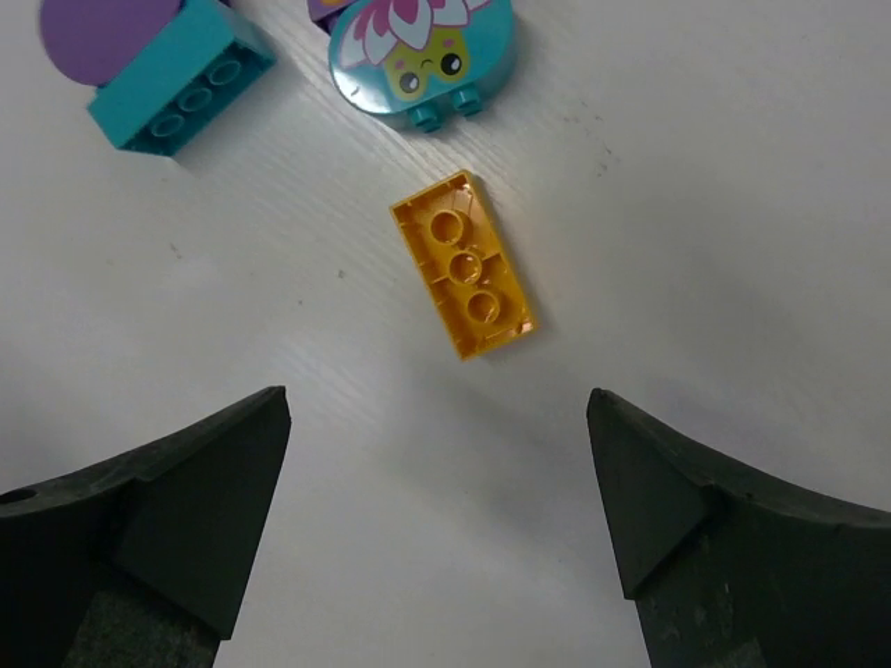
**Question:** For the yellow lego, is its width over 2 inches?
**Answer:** No

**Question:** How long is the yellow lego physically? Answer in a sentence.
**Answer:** The physical length of the yellow lego comes to roughly 2.5 inches.

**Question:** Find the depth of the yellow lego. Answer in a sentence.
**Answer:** Looking through the camera, the yellow lego is about 7.9 inches away.

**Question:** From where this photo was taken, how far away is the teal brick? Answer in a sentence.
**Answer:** The camera sees the teal brick at a depth of 7.4 inches.

